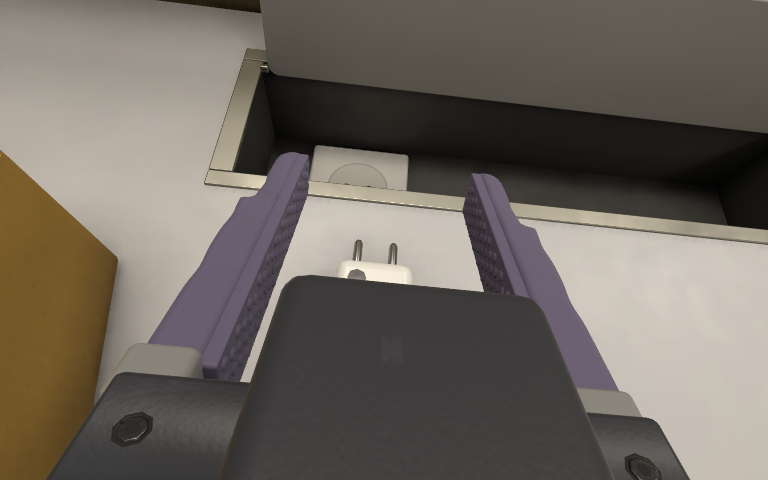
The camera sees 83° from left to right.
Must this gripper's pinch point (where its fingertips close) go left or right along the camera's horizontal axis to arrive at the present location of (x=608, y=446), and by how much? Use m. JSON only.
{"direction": "right", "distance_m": 0.030}

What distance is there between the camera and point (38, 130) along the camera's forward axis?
0.273m

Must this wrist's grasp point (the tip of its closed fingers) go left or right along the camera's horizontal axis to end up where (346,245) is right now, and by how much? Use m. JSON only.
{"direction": "left", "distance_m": 0.024}

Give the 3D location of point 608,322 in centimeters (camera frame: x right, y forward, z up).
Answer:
(12.8, 24.7, -4.7)

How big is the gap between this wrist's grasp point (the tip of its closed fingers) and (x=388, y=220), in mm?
99

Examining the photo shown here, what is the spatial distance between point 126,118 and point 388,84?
178 millimetres

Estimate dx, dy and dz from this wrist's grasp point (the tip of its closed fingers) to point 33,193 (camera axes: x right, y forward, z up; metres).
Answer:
(-0.140, 0.004, -0.003)

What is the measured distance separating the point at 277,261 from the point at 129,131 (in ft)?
0.723

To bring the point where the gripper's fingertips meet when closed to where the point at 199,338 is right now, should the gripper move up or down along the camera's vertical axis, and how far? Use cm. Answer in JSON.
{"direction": "down", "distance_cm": 4.0}

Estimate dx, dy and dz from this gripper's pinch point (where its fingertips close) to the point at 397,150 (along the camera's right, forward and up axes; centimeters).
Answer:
(1.1, 22.9, 6.0)

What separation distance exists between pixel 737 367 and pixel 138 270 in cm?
33.6

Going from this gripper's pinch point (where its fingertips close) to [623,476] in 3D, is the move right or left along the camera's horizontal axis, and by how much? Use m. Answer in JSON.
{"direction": "right", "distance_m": 0.030}

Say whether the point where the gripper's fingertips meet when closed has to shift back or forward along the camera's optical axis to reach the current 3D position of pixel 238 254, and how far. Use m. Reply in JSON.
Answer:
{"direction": "back", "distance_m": 0.063}

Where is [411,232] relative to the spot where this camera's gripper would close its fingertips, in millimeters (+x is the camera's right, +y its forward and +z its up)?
(15, 96, -17)

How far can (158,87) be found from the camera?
29.8 cm

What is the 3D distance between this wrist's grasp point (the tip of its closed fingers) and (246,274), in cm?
8.1

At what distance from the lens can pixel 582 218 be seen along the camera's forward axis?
0.277 metres

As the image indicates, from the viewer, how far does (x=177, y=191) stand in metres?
0.262

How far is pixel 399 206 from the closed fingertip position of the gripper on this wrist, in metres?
0.104

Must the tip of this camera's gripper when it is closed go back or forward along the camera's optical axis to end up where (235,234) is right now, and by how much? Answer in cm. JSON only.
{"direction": "back", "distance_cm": 5.6}
